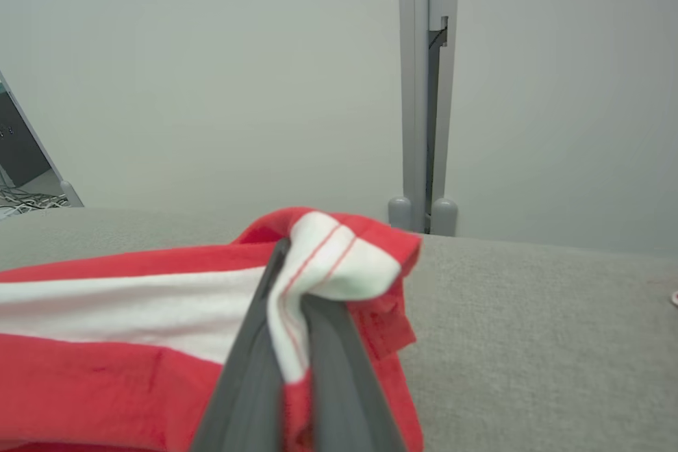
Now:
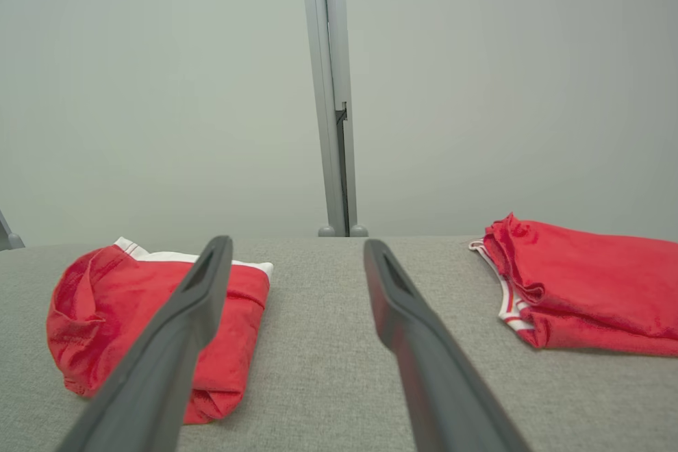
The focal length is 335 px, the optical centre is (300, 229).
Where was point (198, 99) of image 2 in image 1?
[238, 22]
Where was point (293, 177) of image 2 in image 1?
[359, 130]
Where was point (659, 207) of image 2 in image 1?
out of view
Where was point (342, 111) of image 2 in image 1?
[438, 31]
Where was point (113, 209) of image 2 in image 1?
[152, 161]
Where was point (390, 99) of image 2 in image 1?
[520, 11]
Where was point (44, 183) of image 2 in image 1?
[84, 130]
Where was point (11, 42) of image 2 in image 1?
out of view
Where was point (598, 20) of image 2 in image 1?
out of view
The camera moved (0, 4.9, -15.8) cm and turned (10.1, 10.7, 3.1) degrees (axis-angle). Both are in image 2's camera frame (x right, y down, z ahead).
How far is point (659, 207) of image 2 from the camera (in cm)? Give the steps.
Match in image 1: out of view, so can't triangulate
Estimated depth ≈ 59.1 cm
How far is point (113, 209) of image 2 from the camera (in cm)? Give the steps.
Match in image 1: (152, 161)
Lens distortion: small
Corrected for the turn = (152, 161) rotated by (-10.1, -10.7, -3.1) degrees = (71, 228)
Shift in x = 71 − 113 = -42 px
Pixels from centre = 71 − 300 = -229 px
Depth = (focal length × move right − pixels from centre × move ahead) / shift = (335 × 0 − (-229) × (-15.8)) / (-42) = (0 − 3618.2) / (-42) = -3618.2 / (-42) = 86.1 cm
